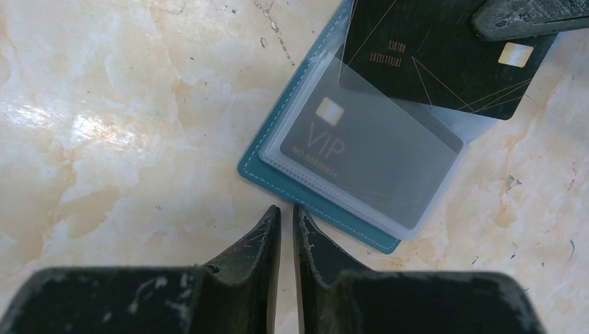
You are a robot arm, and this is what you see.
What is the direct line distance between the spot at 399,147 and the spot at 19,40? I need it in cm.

Best guess: 15.4 cm.

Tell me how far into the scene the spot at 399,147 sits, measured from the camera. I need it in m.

Approximately 0.141 m.

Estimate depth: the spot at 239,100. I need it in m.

Depth: 0.130 m.

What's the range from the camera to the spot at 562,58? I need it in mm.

It's about 167 mm away.

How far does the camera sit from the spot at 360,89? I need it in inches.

Close to 5.0 in.

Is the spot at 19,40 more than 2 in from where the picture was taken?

Yep.

